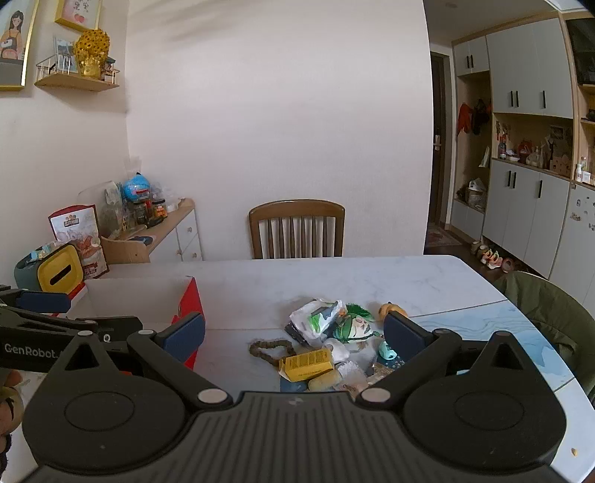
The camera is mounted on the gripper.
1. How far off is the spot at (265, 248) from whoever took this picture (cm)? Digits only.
136.8
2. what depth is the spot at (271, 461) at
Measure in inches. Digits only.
1.5
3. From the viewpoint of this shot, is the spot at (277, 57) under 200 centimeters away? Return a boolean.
True
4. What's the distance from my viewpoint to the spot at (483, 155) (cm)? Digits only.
233.1
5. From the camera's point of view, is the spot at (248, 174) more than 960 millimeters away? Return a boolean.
True
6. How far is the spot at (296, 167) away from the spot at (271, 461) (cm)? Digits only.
135.8
